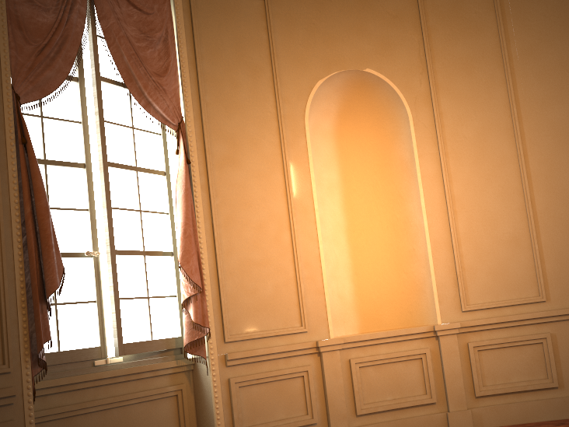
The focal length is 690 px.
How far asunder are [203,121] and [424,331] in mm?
2446

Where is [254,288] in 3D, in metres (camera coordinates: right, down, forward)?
(-0.23, 0.58, 5.33)

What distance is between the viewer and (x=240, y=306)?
17.2 feet

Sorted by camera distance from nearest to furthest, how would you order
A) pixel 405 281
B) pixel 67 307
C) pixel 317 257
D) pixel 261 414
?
pixel 67 307 → pixel 261 414 → pixel 317 257 → pixel 405 281

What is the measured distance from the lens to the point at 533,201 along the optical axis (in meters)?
5.69

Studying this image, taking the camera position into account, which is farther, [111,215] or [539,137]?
[539,137]

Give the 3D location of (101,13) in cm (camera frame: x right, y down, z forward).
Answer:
(-128, -141, 507)

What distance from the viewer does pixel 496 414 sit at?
18.0ft

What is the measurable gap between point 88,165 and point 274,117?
1541mm

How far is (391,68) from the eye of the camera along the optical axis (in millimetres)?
6004

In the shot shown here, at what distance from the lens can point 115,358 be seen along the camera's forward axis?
4.80m

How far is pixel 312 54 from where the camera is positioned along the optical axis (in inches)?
233

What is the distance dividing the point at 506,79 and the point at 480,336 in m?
2.22

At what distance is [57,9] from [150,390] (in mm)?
2648

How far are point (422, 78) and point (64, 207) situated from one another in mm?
3143

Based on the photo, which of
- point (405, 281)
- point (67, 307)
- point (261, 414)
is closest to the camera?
point (67, 307)

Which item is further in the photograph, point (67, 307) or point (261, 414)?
point (261, 414)

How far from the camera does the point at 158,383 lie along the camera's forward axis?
16.4ft

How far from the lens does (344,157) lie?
20.6 feet

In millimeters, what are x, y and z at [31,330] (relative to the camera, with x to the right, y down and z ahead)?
(-1509, 706, 4281)

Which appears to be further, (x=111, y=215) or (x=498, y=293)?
(x=498, y=293)

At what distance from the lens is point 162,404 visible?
5.00 m

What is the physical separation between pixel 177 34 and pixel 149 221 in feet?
4.78
